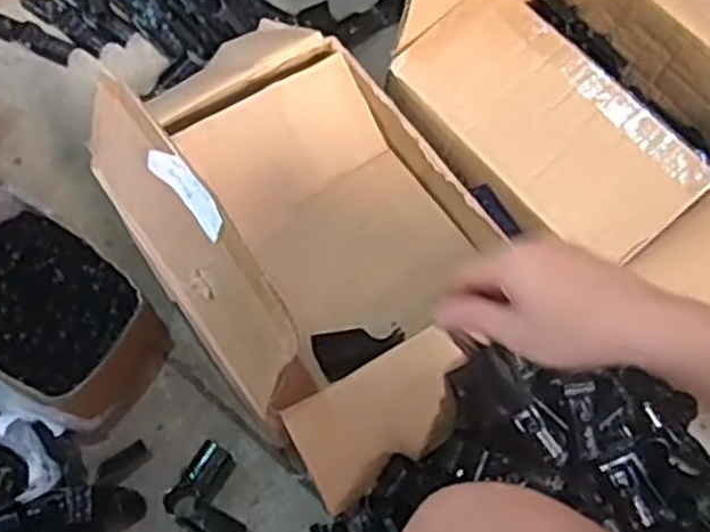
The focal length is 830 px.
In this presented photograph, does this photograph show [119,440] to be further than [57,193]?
No

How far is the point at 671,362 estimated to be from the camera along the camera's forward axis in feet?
1.512

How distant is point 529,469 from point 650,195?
27.1 cm

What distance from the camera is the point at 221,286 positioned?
27.24 inches

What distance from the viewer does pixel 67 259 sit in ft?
2.729

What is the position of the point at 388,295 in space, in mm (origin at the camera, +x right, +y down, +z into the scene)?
(32, 29, 808)

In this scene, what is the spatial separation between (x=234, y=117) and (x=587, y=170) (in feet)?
1.108

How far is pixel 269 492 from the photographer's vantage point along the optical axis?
2.650 feet

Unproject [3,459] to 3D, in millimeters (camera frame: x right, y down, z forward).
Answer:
(-347, 191, 798)

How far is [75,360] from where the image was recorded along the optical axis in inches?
32.11

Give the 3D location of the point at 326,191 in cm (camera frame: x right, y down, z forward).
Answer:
(-3.0, -7.6, 85.8)

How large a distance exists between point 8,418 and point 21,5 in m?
0.533

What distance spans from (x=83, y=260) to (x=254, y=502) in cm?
29.8

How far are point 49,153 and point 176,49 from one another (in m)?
0.193

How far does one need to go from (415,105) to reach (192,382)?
36.5cm

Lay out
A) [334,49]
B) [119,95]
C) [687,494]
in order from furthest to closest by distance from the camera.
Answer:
[334,49] → [687,494] → [119,95]

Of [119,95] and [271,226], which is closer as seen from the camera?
[119,95]

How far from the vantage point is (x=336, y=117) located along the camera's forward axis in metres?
0.858

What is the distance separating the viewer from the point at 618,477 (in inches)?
29.91

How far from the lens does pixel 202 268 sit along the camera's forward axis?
700mm

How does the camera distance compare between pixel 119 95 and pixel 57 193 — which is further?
pixel 57 193

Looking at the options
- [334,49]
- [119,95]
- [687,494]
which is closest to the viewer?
[119,95]

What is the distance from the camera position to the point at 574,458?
29.71 inches
